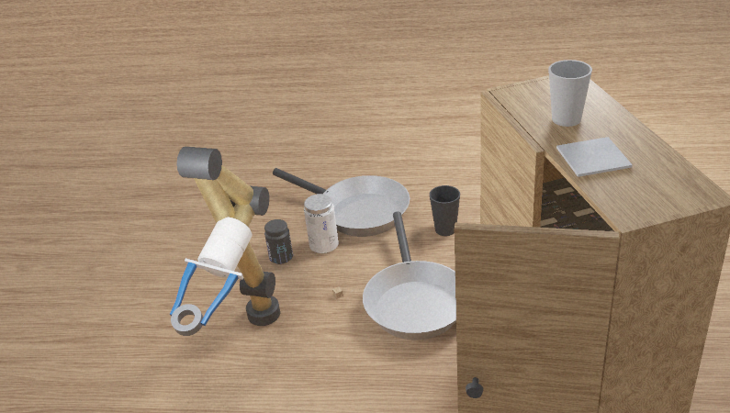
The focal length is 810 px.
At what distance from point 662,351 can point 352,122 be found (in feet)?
4.93

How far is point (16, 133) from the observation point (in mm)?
2692

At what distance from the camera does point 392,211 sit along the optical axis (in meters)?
2.16

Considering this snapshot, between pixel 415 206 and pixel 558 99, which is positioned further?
pixel 415 206

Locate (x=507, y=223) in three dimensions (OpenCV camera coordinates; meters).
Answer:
(0.253, 0.030, 1.443)

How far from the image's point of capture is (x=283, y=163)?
2406 mm

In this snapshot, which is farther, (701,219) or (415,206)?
(415,206)

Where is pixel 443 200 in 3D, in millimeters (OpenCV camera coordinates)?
(198, -15, 2068)

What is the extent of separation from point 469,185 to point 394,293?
48.0 centimetres

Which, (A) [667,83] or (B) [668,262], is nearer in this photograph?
(B) [668,262]

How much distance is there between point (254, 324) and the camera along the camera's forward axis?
1846 millimetres

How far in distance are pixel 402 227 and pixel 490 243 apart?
35.05 inches

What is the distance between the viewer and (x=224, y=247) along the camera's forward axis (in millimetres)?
1556

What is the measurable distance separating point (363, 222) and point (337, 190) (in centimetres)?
13.9

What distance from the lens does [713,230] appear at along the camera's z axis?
112.1 centimetres

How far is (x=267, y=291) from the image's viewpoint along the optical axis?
1797 millimetres

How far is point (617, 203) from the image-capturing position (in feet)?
3.70
